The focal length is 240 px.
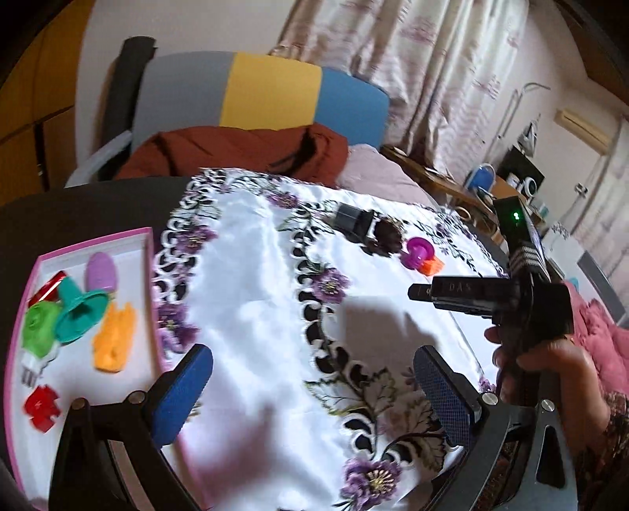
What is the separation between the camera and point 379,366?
0.744ft

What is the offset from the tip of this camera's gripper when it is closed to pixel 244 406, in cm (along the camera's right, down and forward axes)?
(-5.4, 7.0, 3.7)

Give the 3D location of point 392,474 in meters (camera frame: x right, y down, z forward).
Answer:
(0.070, 0.174, 0.147)

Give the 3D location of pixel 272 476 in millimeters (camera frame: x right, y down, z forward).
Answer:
(-29, 149, 130)

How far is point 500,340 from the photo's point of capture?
5.80 inches

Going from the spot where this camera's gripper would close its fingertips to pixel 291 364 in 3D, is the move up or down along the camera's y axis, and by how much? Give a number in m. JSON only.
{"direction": "down", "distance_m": 0.047}

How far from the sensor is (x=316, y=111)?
0.836 m

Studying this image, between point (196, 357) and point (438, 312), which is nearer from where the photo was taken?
point (196, 357)

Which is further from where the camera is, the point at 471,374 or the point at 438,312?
the point at 438,312

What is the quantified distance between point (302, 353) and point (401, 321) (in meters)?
0.139

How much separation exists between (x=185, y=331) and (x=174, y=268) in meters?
0.088

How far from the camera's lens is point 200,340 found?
196 millimetres

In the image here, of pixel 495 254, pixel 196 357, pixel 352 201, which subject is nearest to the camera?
pixel 196 357

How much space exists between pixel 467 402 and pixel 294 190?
0.467 meters

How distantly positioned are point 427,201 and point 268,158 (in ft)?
1.817

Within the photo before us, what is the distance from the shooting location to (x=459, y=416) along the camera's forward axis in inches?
2.41

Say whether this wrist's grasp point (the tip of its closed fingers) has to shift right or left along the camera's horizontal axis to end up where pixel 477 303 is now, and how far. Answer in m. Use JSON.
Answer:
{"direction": "right", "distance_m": 0.117}

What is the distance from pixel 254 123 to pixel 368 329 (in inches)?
34.91

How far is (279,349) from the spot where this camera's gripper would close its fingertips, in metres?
0.099

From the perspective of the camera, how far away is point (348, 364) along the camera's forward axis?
0.725 feet

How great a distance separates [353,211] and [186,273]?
26.8 centimetres

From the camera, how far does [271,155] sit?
671mm

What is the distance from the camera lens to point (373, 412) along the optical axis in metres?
0.189

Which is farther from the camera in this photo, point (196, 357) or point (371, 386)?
point (371, 386)

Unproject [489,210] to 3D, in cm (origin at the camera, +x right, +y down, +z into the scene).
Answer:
(136.2, -49.2, 144.1)

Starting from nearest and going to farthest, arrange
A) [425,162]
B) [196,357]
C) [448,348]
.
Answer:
[196,357] → [448,348] → [425,162]

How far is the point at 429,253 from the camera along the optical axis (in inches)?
15.43
